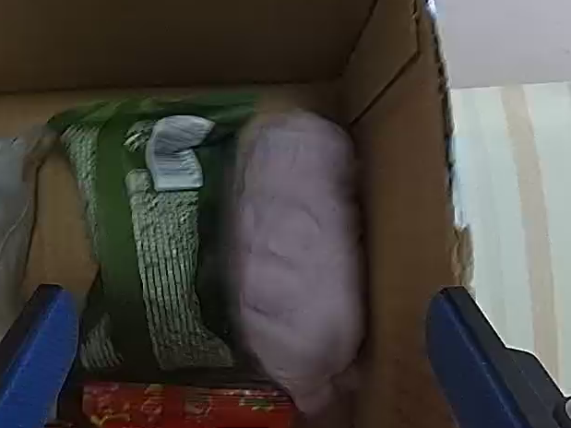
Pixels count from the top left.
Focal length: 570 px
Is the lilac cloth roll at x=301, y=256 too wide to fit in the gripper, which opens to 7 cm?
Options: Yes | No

No

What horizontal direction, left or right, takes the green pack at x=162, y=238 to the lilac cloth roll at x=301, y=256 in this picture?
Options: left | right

right

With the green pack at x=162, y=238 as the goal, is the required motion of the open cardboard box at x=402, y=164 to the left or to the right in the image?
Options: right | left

left

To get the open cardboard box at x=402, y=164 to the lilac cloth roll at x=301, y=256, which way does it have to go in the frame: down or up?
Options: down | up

down

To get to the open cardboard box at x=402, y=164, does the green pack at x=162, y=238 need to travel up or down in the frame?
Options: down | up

up

